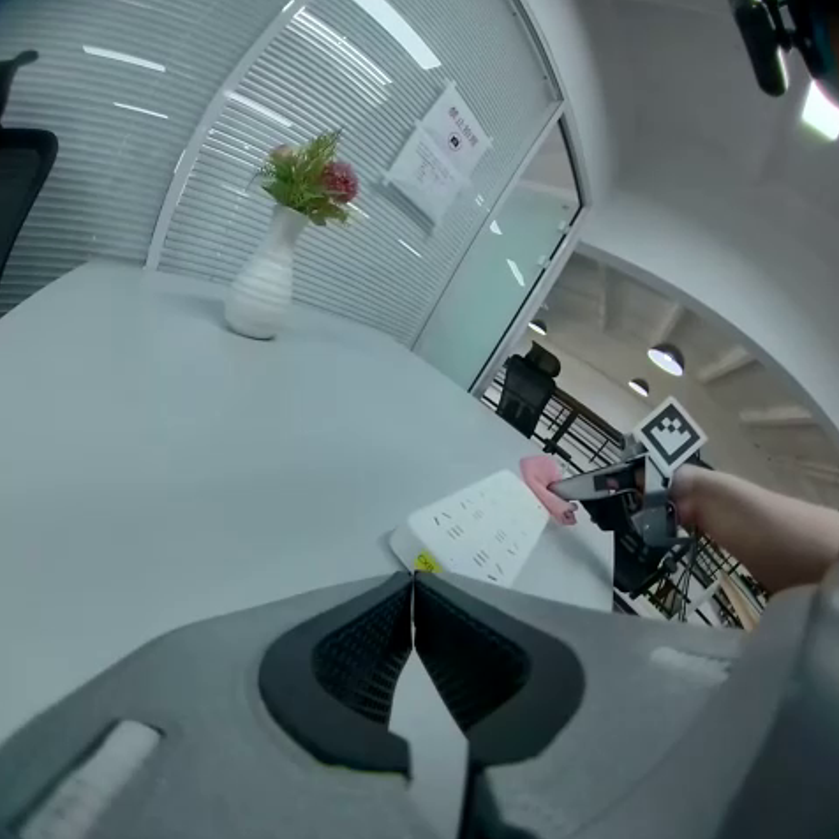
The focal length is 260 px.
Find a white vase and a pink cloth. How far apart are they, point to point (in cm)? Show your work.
White vase: pixel (258, 300), depth ≈ 33.4 cm
Pink cloth: pixel (540, 473), depth ≈ 34.6 cm
Offset in the image plane ≈ 47.9 cm
Depth offset = 34.6 − 33.4 = 1.2 cm
Straight-line distance = √(offset in the image plane² + depth offset²) = √(47.9² + 1.2²) = 47.9 cm
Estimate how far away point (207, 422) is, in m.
0.184
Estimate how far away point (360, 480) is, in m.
0.229
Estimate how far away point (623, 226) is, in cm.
151.5
